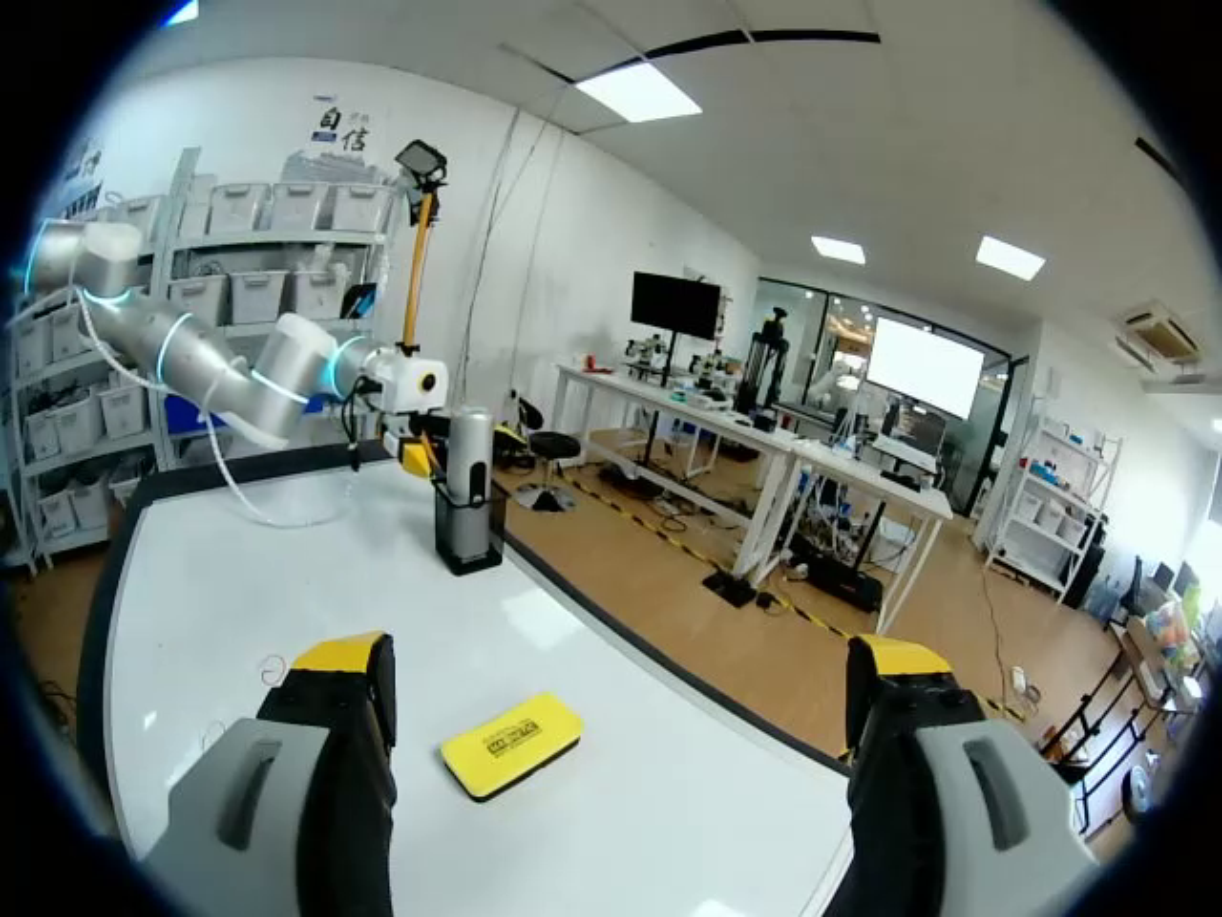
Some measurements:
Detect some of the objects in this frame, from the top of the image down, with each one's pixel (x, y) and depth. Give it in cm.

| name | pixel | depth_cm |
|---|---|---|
| white storage bin | [356, 207] | 122.9 |
| white storage bin | [317, 295] | 133.0 |
| black monitor | [669, 302] | 241.4 |
| white projection screen | [907, 360] | 158.3 |
| black stool | [550, 447] | 213.9 |
| white table | [779, 470] | 173.2 |
| yellow whiteboard eraser | [497, 755] | 22.0 |

